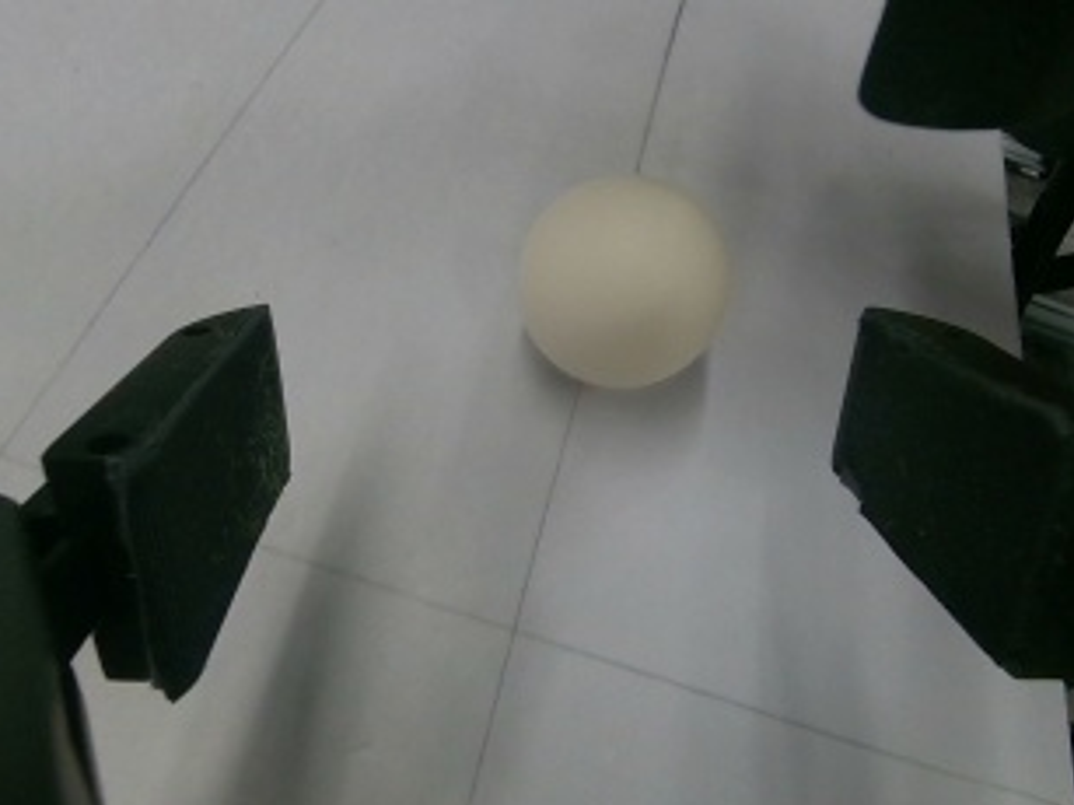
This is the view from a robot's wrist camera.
will need to grip the cream-white ball, how wide is it Answer: 37 mm
If I'm looking through this camera, how far away is the cream-white ball? Answer: 130 mm
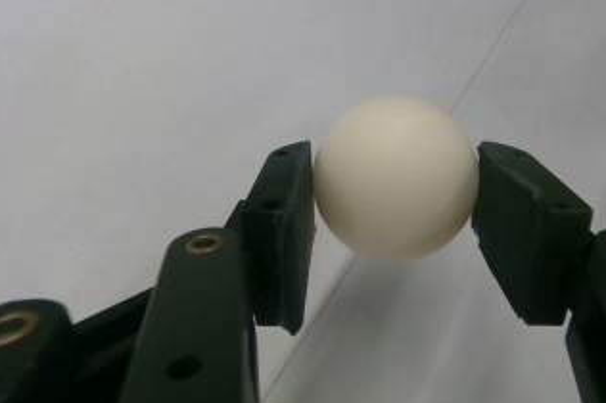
will need to grip the white ping-pong ball, how wide is it Answer: 35 mm
If I'm looking through this camera, how far away is the white table sheet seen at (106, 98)? Answer: 170 mm
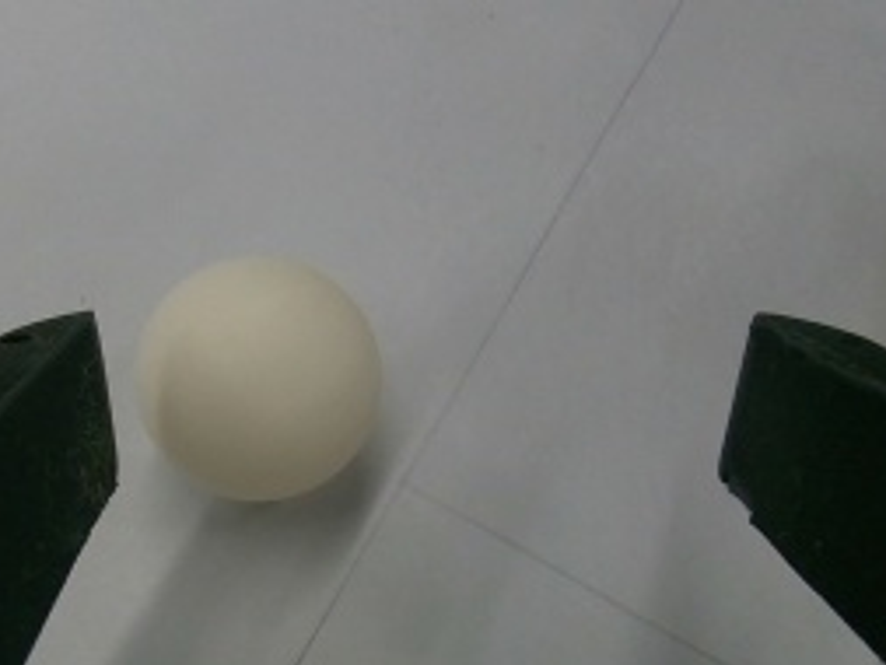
will need to grip the white ball, how wide is it Answer: 36 mm
If I'm looking through this camera, how far away is the white ball? Answer: 109 mm
